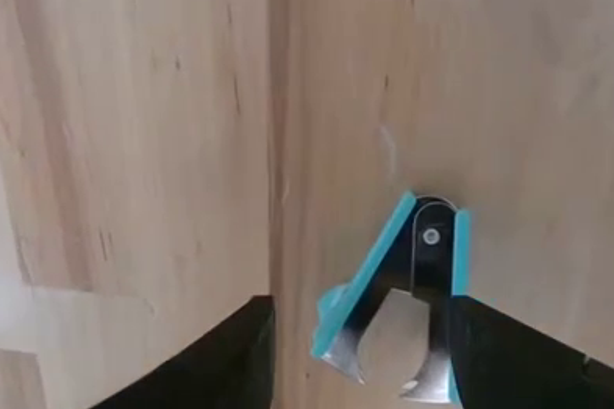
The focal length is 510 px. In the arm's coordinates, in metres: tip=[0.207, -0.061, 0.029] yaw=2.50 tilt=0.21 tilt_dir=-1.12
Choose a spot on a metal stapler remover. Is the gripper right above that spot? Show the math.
Metal stapler remover: at (414, 263)
Spot straight below the gripper: (378, 275)
Gap right in the image: about 0.010 m
Gap up in the image: about 0.004 m
Image right, in the arm's axes = (cos(yaw), sin(yaw)) = (cos(2.50), sin(2.50)) = (-0.801, 0.598)
Image up, in the arm's axes = (-sin(yaw), cos(yaw)) = (-0.598, -0.801)
Move = gap right * image right + gap up * image up = 0.010 * (-0.801, 0.598) + 0.004 * (-0.598, -0.801) = (-0.010, 0.003) m
Goal = tip + move = (0.207, -0.061) + (-0.010, 0.003) = (0.197, -0.058) m
Length of the move = sqrt((-0.010)^2 + 0.003^2) = 0.010 m
Lined up (within 0.02 m)? 0.010 < 0.02, so yes
